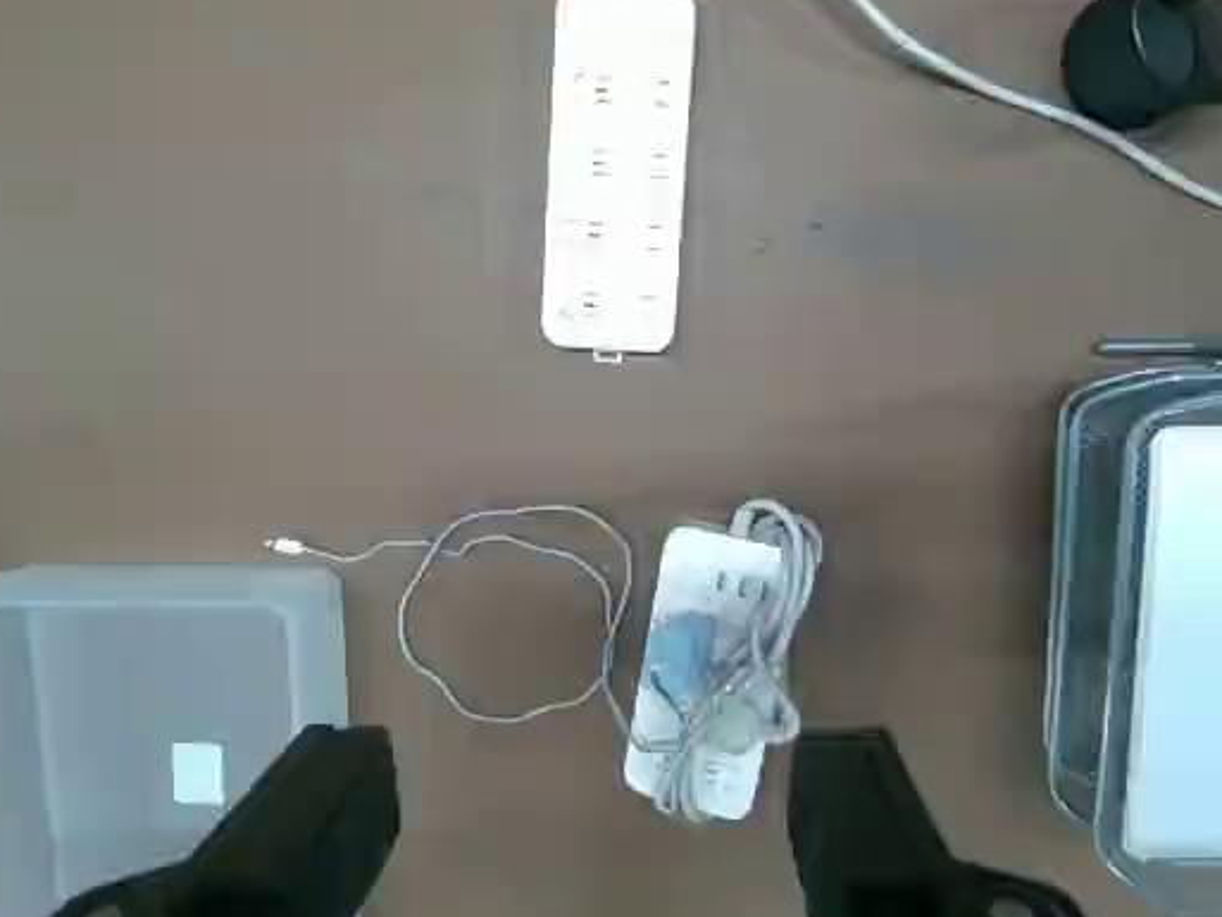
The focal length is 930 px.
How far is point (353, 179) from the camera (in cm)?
57.0
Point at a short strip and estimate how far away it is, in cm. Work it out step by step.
Location: (734, 589)
Edge pixels: (697, 819), (755, 501)
Apparent size = √((755 - 697)² + (819 - 501)²) = 323 px
Actual size ≈ 21.1 cm
Distance from the camera = focal length · actual size / apparent size = 930 · 21.1 / 323 = 60.8 cm
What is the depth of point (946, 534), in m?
0.60
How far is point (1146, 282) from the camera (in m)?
0.57
